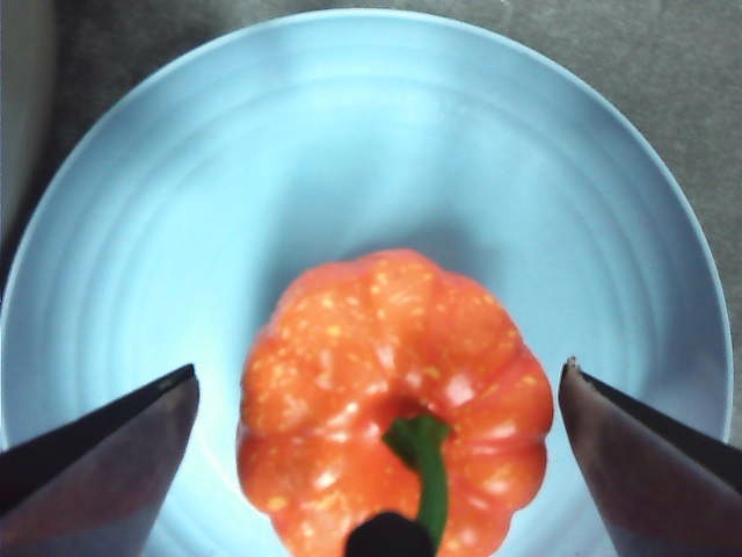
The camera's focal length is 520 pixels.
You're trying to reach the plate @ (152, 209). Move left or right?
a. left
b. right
a
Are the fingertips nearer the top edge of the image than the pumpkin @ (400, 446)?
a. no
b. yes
b
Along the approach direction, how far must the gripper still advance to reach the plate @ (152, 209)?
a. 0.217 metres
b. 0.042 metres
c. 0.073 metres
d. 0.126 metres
b
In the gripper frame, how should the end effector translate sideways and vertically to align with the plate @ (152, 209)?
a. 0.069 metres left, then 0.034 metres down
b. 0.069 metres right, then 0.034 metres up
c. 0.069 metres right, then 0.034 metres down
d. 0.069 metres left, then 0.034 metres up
d
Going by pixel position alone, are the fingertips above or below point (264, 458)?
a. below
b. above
b
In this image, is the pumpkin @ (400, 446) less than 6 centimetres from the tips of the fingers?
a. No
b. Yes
b
